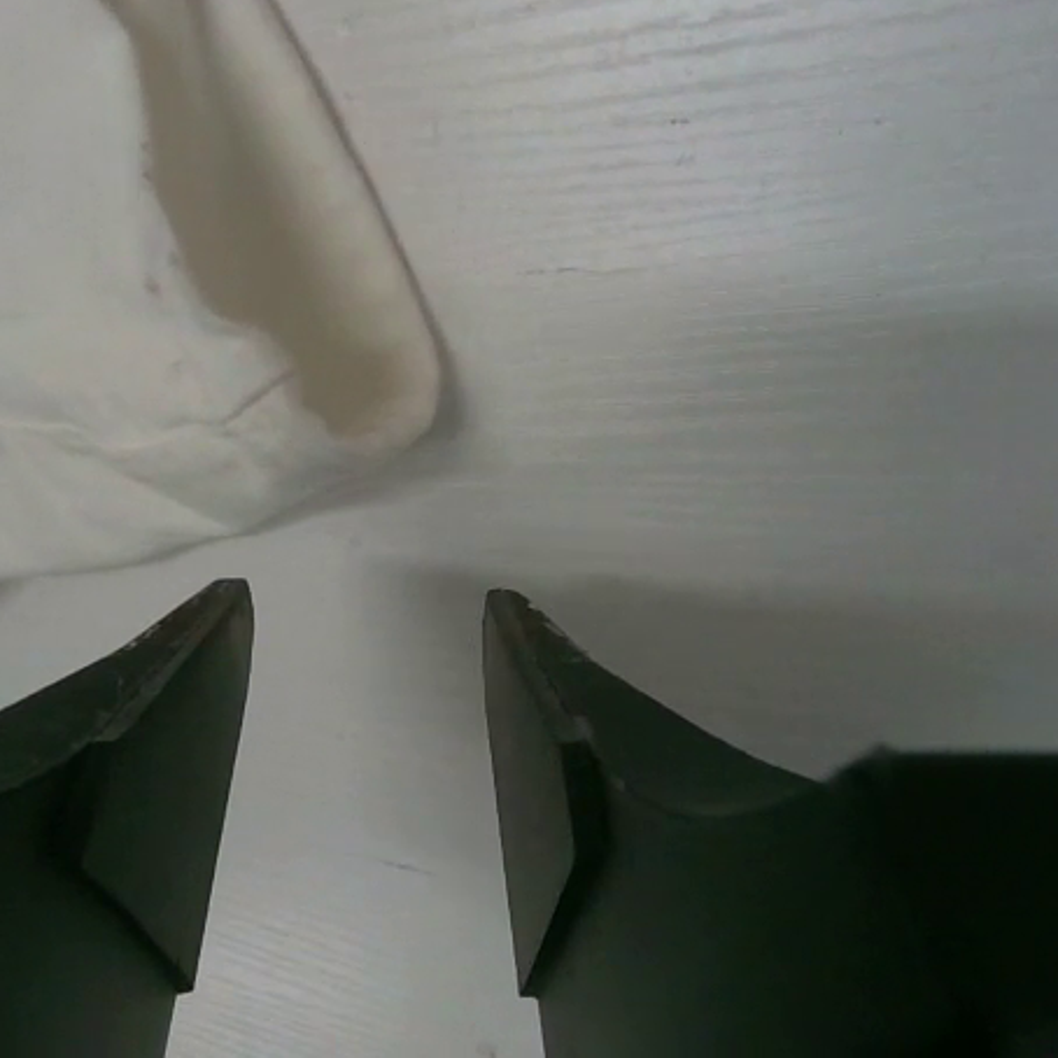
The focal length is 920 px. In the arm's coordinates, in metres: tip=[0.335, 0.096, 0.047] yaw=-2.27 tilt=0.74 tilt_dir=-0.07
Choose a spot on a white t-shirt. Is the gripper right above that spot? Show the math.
White t-shirt: at (5, 404)
Going straight down, the gripper lands at: (459, 547)
Offset right in the image ≈ -0.102 m
Offset up in the image ≈ 0.023 m
Image right, in the arm's axes = (cos(yaw), sin(yaw)) = (cos(-2.27), sin(-2.27)) = (-0.644, -0.765)
Image up, in the arm's axes = (-sin(yaw), cos(yaw)) = (0.765, -0.644)
Move = offset right × image right + offset up × image up = -0.102 × (-0.644, -0.765) + 0.023 × (0.765, -0.644) = (0.083, 0.063) m
Goal = tip + move = (0.335, 0.096) + (0.083, 0.063) = (0.418, 0.159) m
Length of the move = √(0.083² + 0.063²) = 0.104 m
Lined up (within 0.02 m)? 0.104 ≥ 0.02, so no
